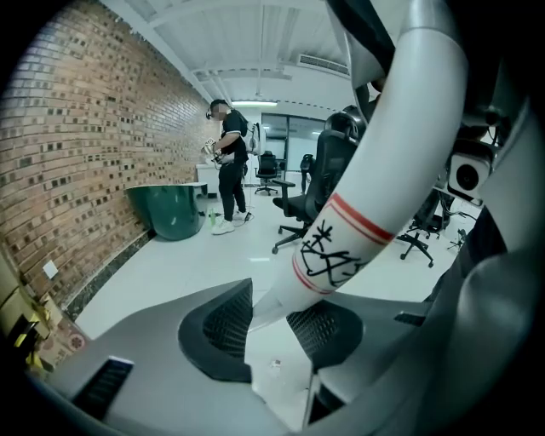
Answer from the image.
Query: What's the camera depth reading for the point at (179, 150), in centimetres?
Result: ~178 cm
Query: Tell me how far into the scene the point at (178, 194) sits, measured from the camera. (in centimetres)
Result: ~102 cm
Query: What's the depth to the point at (306, 224), in centimetres?
Result: ~124 cm
Query: Give an estimate of the distance between the point at (306, 224) and the point at (179, 150). (in centimetres)
Result: ~226 cm
Query: Guess how far the point at (169, 121) is from the lens. (in centimetres)
Result: ~136 cm
Query: I'd like to know the distance between the point at (220, 271) and the point at (302, 125). (in centimetres)
Result: ~513 cm
